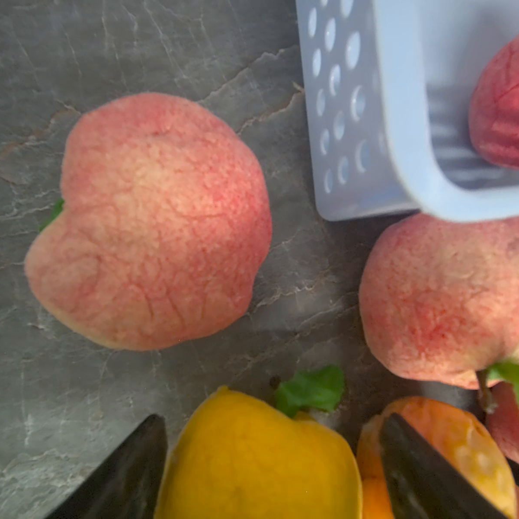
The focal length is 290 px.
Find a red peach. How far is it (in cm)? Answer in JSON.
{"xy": [142, 265], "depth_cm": 7.1}
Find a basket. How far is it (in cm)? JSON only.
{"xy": [396, 58], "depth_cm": 6.0}
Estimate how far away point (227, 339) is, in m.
0.135
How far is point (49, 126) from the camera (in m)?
0.119
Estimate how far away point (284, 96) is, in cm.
13.9
